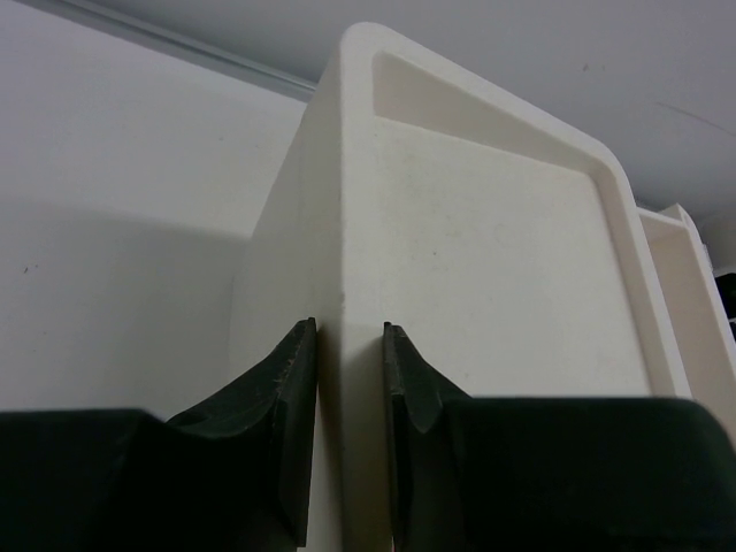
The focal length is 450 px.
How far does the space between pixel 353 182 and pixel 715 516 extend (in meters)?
0.126

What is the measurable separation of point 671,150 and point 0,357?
0.846m

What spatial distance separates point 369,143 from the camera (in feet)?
0.502

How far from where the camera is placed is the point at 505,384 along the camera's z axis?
0.613 feet

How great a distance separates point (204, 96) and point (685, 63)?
0.559m

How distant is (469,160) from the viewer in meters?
0.220

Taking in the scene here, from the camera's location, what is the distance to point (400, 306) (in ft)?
0.571

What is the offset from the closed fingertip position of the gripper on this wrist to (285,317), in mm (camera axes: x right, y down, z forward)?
(-29, -2, 36)

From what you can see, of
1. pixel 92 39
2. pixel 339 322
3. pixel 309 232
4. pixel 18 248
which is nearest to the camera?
pixel 339 322

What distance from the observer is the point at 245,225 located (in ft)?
1.392

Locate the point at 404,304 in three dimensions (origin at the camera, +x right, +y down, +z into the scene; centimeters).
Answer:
(1.2, 1.1, 17.5)

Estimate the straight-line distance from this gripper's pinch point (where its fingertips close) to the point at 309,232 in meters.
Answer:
0.043

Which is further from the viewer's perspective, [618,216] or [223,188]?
[223,188]

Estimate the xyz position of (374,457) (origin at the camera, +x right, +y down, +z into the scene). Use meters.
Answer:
(0.000, 0.046, 0.114)

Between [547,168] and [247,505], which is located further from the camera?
[547,168]

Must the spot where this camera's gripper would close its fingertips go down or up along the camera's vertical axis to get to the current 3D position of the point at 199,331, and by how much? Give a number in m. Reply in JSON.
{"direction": "down", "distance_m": 0.028}

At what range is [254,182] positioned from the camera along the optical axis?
44.5 centimetres

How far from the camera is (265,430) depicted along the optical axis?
0.072 meters

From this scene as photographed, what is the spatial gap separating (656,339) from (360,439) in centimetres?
19.3

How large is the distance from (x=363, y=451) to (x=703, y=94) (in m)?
0.699

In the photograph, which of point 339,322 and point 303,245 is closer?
point 339,322

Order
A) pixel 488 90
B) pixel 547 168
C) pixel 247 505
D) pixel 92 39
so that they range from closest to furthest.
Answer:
pixel 247 505
pixel 488 90
pixel 547 168
pixel 92 39

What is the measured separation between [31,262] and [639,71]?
67.1 centimetres

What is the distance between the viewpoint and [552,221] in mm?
236

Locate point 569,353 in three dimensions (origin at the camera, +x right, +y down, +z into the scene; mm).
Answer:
(93, 36, 211)

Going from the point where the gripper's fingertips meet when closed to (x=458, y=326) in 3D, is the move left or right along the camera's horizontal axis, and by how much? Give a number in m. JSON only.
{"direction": "right", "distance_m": 0.042}

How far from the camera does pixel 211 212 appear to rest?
0.414m
